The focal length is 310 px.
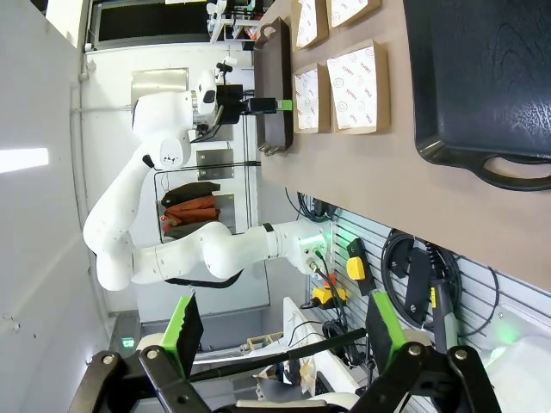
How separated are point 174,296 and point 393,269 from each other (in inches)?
162.11

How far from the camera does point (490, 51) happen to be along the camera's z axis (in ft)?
0.795

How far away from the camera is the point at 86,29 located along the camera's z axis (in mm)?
3301

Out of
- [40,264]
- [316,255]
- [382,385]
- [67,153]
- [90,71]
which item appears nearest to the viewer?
[382,385]

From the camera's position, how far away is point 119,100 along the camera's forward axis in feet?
11.896

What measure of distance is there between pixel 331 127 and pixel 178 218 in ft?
11.641

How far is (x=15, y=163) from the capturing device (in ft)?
6.391

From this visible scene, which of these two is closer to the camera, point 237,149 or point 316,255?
point 316,255

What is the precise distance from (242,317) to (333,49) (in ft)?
14.770

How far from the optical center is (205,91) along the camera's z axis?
0.583m

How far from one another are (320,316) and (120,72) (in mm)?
4077

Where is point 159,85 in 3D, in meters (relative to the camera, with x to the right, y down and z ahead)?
(-1.559, -1.720, 3.739)

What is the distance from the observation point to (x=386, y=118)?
442 millimetres

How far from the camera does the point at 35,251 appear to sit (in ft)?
7.360

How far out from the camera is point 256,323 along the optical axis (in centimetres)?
466.2

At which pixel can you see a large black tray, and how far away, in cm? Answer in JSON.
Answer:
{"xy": [482, 77], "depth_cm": 26.2}

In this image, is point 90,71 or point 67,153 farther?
point 90,71

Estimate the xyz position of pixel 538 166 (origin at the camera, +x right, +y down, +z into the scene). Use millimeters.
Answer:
(249, -45, 219)
